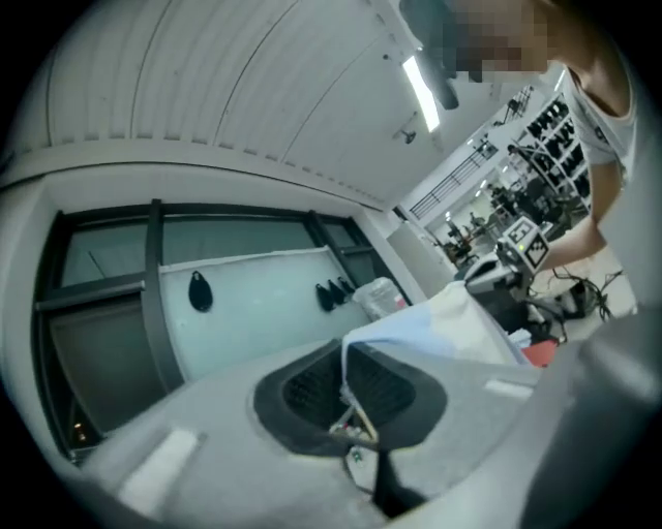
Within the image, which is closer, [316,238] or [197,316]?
[197,316]

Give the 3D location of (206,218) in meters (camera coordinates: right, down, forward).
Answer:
(-1.195, -0.388, 1.130)

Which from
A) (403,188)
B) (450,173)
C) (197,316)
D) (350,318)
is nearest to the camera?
(197,316)

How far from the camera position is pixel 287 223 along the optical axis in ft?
5.993

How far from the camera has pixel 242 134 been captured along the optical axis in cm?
100.6

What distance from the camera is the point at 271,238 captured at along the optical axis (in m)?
1.541

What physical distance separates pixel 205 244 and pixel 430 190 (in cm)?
824.9

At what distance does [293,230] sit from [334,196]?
0.799 m

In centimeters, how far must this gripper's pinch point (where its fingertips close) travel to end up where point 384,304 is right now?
98.6

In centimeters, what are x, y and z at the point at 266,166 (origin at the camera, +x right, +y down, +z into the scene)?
(-72.4, -94.2, 132.7)

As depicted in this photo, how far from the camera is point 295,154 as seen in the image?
147.6 cm

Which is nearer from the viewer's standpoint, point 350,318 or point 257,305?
point 257,305

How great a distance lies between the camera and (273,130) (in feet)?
3.699

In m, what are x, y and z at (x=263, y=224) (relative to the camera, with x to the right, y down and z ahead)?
(-0.822, -0.399, 1.566)

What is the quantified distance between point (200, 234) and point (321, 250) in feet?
3.990

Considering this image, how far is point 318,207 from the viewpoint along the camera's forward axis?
2043 mm

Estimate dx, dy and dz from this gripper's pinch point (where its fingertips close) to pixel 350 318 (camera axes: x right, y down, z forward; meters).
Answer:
(0.097, 0.506, 1.355)

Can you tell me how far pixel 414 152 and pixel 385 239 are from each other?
5.833 feet

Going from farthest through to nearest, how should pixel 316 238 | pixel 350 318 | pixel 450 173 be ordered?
pixel 450 173, pixel 316 238, pixel 350 318

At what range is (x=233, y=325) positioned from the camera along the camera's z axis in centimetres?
82.5

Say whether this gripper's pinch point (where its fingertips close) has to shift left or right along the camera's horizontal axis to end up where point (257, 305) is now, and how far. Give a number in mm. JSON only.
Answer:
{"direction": "left", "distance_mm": 586}

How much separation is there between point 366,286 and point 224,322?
0.974 m

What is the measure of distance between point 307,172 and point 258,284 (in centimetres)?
148.7

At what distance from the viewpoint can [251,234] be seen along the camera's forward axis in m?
1.405

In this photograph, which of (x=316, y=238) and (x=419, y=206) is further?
(x=419, y=206)

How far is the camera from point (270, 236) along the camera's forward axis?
60.84 inches

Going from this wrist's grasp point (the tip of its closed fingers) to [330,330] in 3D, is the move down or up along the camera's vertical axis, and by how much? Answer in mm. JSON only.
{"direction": "down", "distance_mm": 530}
